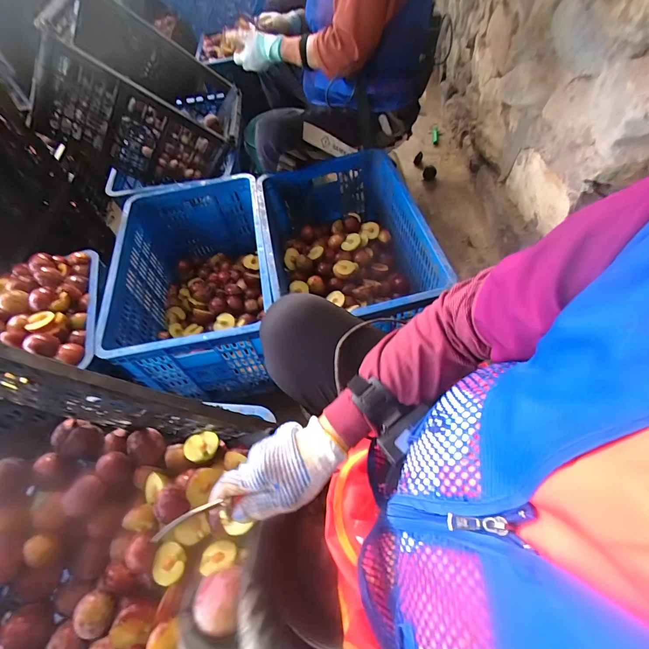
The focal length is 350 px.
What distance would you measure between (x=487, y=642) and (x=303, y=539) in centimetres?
48.1

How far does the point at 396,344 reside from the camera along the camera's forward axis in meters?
0.391

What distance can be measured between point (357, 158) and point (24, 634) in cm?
109.5

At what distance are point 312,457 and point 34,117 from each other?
1.160 metres

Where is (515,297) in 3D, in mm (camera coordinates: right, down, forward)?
(145, -21, 265)

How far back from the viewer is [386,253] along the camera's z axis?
3.479 ft

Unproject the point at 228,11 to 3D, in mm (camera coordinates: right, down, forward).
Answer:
(-400, -1311, 1457)

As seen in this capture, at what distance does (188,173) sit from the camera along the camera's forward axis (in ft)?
3.714

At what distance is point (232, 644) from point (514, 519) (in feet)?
0.845

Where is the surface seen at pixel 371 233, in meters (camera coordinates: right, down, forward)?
(0.149, -0.285, 1.093)

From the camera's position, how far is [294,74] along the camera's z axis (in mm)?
1068

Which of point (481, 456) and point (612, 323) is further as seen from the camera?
point (481, 456)

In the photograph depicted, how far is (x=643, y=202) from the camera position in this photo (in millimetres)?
190

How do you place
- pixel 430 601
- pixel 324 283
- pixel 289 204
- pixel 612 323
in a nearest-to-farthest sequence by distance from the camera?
pixel 612 323 < pixel 430 601 < pixel 324 283 < pixel 289 204

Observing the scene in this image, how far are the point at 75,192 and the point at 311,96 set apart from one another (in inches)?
32.88

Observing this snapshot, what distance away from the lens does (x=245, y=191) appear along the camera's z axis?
1.017 m

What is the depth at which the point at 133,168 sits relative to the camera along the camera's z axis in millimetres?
1086

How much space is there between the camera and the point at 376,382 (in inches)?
15.05

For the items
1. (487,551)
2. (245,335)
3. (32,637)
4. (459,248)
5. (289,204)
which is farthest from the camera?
(459,248)

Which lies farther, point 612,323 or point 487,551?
point 487,551

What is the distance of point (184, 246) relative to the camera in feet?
3.655

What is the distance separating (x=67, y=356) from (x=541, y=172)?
3.720 ft

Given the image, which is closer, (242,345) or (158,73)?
(242,345)
